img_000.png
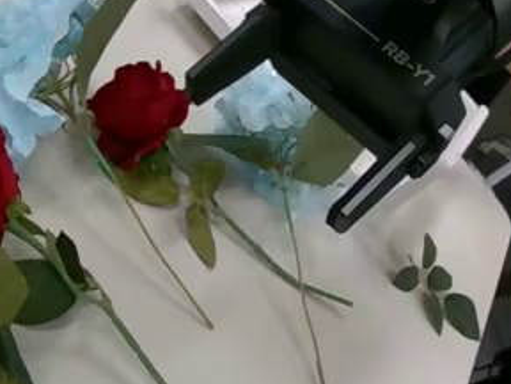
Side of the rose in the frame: left.
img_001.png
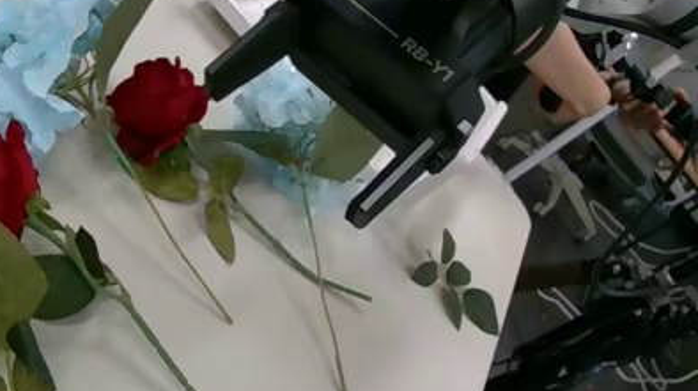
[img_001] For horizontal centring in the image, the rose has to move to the right.
